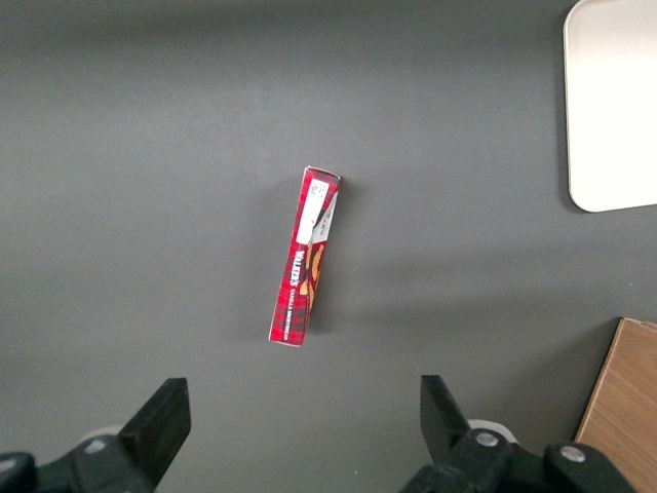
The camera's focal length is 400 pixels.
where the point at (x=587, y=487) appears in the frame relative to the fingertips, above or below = Below.
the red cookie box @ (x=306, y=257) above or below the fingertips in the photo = Above.
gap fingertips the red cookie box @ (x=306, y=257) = 34.3 cm.
